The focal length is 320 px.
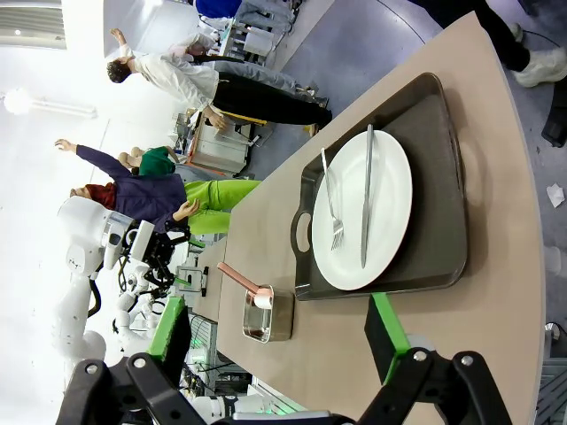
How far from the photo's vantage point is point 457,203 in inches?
13.53

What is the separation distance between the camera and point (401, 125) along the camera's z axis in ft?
1.512

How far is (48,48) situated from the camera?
130.31 inches

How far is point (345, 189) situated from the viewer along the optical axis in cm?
55.7

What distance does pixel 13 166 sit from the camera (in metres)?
3.691

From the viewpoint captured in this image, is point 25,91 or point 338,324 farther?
point 25,91

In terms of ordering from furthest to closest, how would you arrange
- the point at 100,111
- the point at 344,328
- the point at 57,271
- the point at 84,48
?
the point at 100,111 → the point at 57,271 → the point at 84,48 → the point at 344,328

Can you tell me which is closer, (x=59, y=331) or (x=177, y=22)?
(x=59, y=331)

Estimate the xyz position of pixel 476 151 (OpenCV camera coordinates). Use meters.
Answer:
(0.229, -0.079, 0.331)

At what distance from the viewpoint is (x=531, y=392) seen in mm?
205

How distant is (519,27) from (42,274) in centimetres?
552.7

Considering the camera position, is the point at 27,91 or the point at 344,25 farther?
the point at 27,91

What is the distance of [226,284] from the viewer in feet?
4.024

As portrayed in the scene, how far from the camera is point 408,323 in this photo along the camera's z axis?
1.256ft

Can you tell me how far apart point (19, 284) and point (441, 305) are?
202.54 inches

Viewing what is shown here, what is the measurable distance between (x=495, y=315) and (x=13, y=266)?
17.291 feet

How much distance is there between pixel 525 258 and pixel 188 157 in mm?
3737

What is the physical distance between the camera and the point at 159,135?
5.086m

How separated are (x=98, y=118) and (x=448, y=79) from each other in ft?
18.244

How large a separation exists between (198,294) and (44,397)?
325.4cm

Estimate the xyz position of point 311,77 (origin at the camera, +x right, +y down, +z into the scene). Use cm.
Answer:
(25.5, -132.1, 281.7)

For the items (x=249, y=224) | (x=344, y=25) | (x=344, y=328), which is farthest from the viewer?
(x=344, y=25)

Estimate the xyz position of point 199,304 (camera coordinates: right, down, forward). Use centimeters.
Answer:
(-76.7, 78.1, 278.4)
